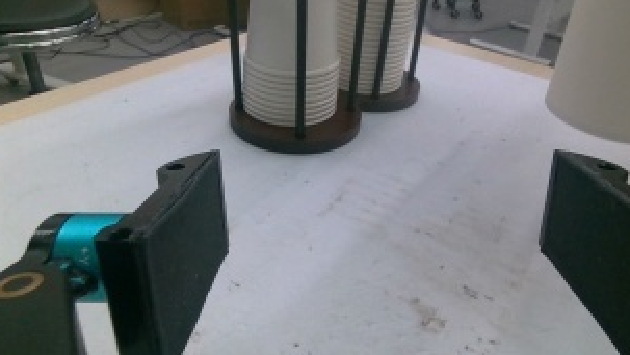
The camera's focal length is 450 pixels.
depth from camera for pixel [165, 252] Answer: 76 mm
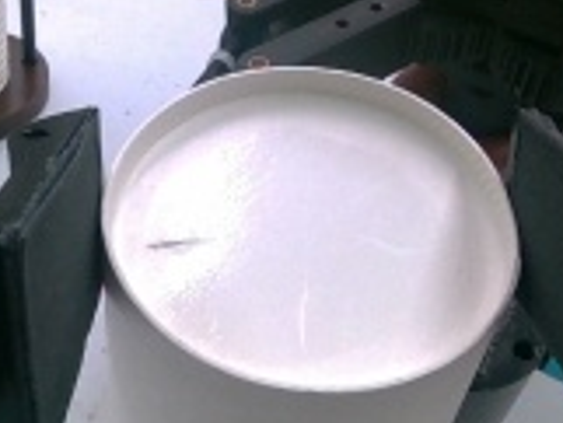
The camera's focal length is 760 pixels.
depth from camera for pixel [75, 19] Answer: 445 mm
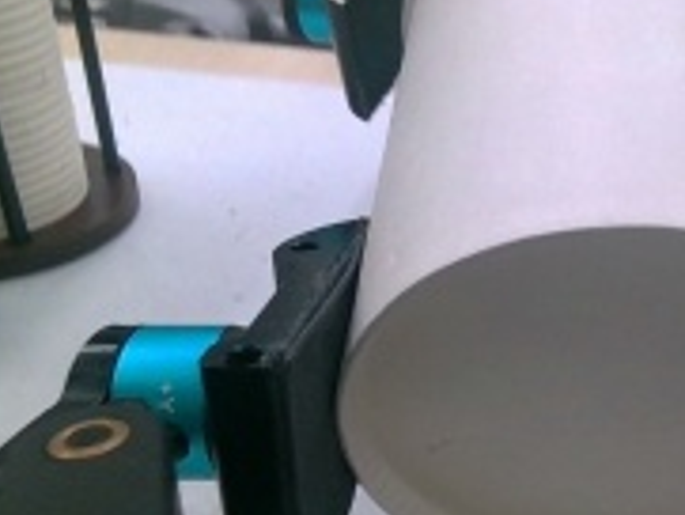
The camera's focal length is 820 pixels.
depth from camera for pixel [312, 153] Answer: 447 mm
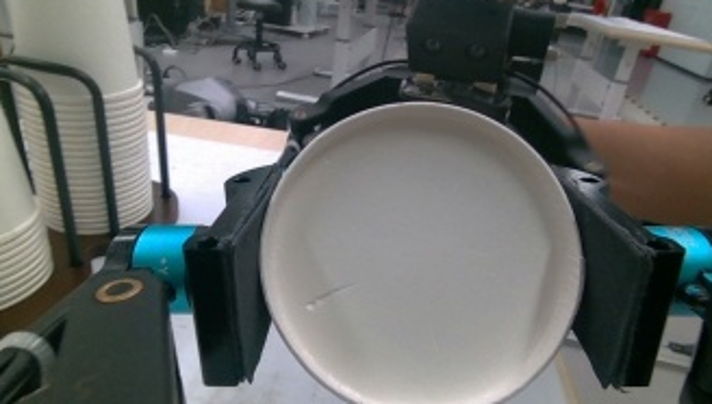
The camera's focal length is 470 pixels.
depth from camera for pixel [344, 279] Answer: 90 mm
